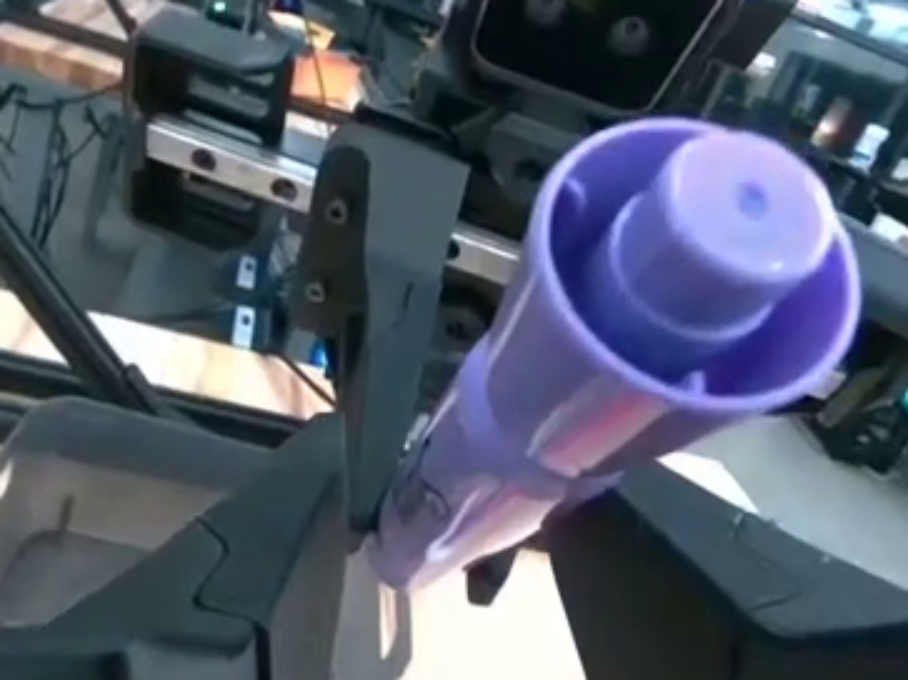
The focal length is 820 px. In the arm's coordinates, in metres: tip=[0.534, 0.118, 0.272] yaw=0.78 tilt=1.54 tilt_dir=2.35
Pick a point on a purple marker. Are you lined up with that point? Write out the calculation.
Purple marker: at (676, 318)
Spot straight below the gripper: below the picture
Offset right in the picture ≈ -0.002 m
Offset up in the picture ≈ -0.045 m, ignoring height (the point only appears above the landing spot because of the viewpoint)
Picture right, in the arm's axes = (cos(yaw), sin(yaw)) = (cos(0.78), sin(0.78)) = (0.711, 0.703)
Picture up, in the arm's axes = (-sin(yaw), cos(yaw)) = (-0.703, 0.711)
Move = offset right × picture right + offset up × picture up = -0.002 × (0.711, 0.703) + (-0.045) × (-0.703, 0.711) = (0.030, -0.033) m
Goal = tip + move = (0.534, 0.118) + (0.030, -0.033) = (0.564, 0.085) m
Distance to move = √(0.030² + (-0.033)²) = 0.045 m
Lined up (within 0.02 m)? 0.045 ≥ 0.02, so no
